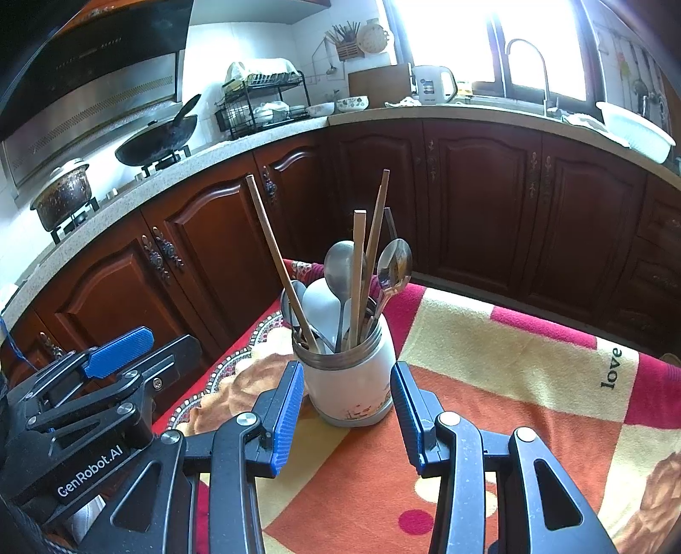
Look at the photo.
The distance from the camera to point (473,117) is 0.588 m.
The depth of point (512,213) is 0.727 m.
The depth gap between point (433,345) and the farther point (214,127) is 0.677 m.
